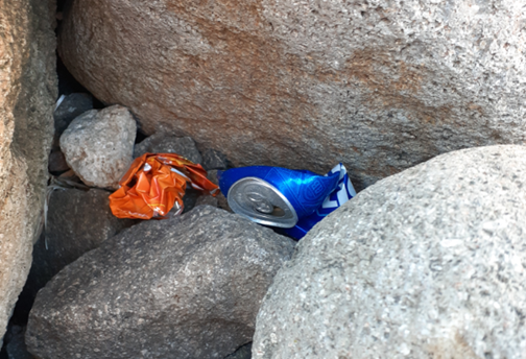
1. From where this photo was taken, how far away is the crumpled orange wrapper at (158,186) (centimeters)? Tell me briefly.
Depth: 52.7 centimetres.
2. Please estimate the real-world length of the can lid at (261,202), taking its longest visible dimension. In centimeters, please. Tell me briefly.
Looks like 5.6 centimetres.
3. Guess how far the crushed blue can at (285,195) is from the lens. In centimeters, please. Answer in a sentence.
It's roughly 51.0 centimetres from the lens.
4. If you measured the crushed blue can at (285,195) with a tape, what would you get along its longest side (centimeters)? Tell me briefly.
Probably 9.6 centimetres.
5. I'd like the distance from the camera to the can lid at (261,202). In centimeters, please. Tell me briefly.
52.9 centimetres, roughly.
